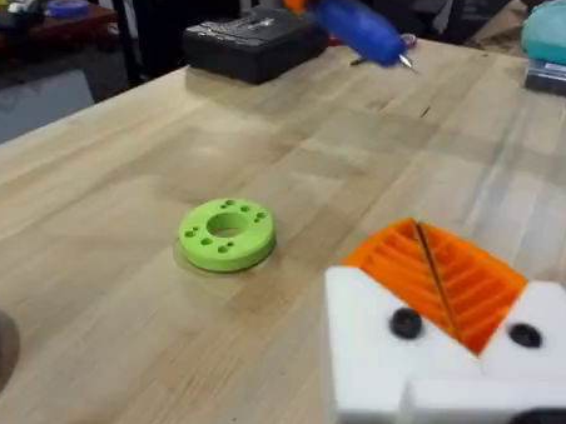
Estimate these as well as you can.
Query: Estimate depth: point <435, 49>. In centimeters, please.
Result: 88.8cm
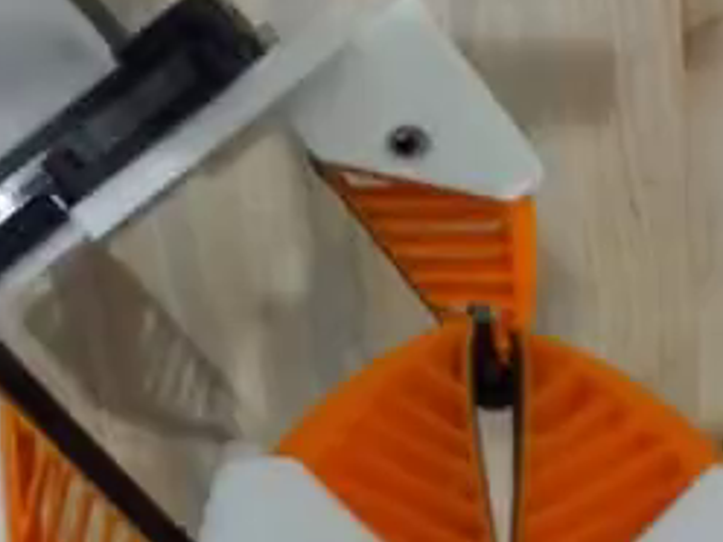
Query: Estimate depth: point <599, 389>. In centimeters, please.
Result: 17.4cm
